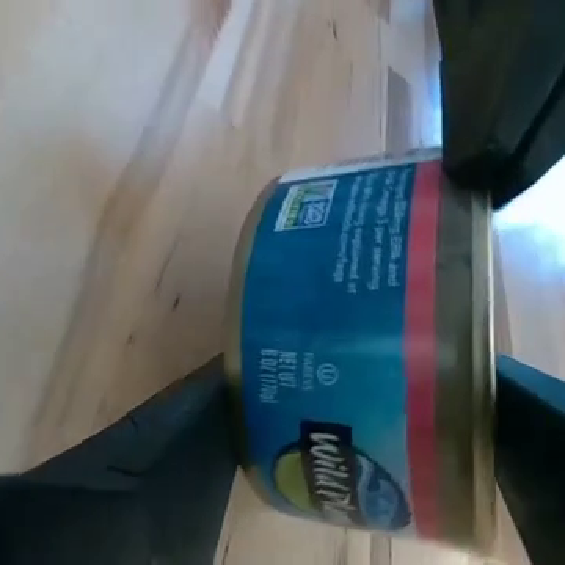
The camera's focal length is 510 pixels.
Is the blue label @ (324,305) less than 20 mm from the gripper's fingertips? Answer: no
